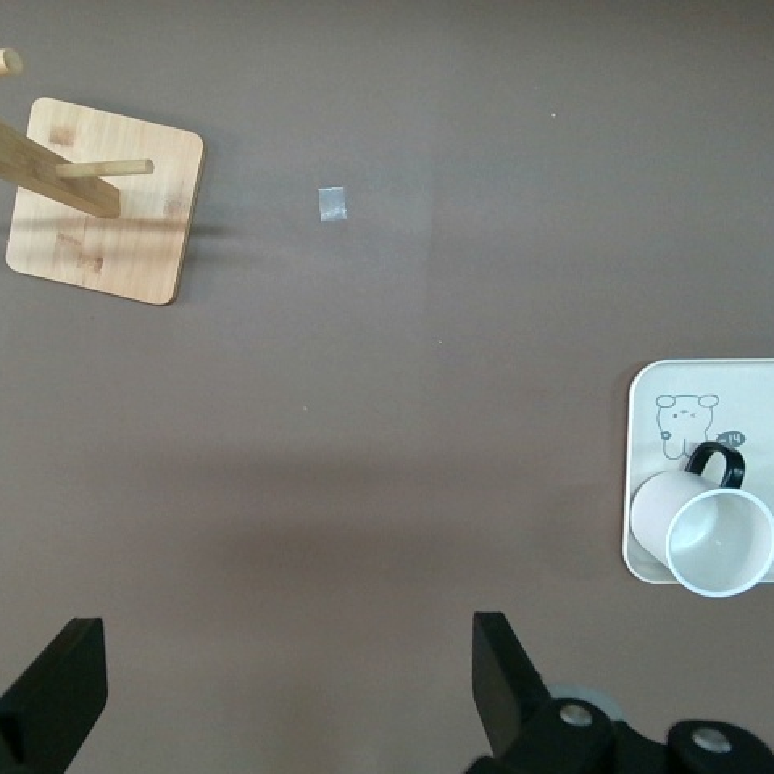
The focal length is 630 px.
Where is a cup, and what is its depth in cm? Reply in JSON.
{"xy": [708, 531], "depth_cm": 59.4}
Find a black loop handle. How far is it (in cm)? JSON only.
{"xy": [699, 460], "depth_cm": 57.9}
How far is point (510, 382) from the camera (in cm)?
59.5
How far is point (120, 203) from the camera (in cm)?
57.4
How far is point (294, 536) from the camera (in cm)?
61.4
